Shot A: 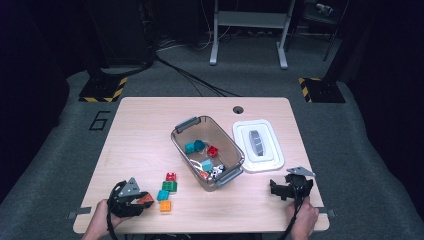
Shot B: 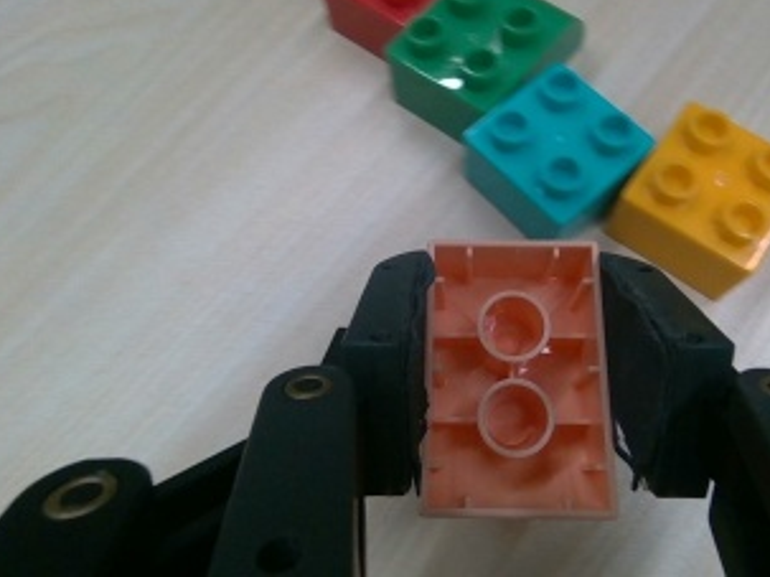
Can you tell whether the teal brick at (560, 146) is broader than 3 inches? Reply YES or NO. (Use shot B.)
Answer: NO.
